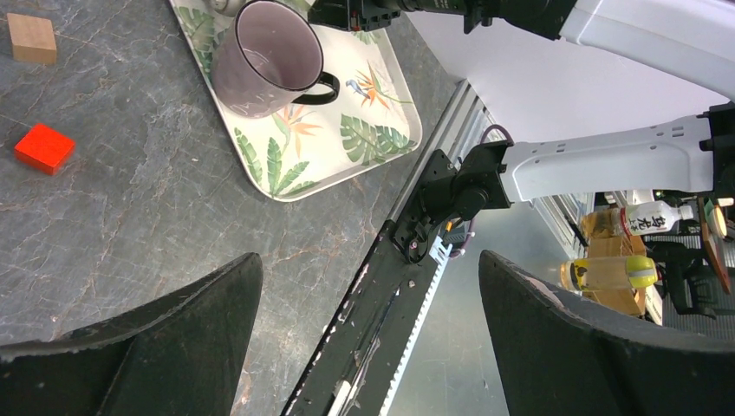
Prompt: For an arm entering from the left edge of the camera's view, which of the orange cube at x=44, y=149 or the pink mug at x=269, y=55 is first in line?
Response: the orange cube

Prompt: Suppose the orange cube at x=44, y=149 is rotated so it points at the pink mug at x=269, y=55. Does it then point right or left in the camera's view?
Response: right

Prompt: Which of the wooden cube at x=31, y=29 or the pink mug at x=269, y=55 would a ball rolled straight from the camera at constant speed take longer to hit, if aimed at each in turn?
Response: the pink mug

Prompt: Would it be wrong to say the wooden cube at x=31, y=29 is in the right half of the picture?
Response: yes

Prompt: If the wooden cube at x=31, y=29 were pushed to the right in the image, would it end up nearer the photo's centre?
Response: yes

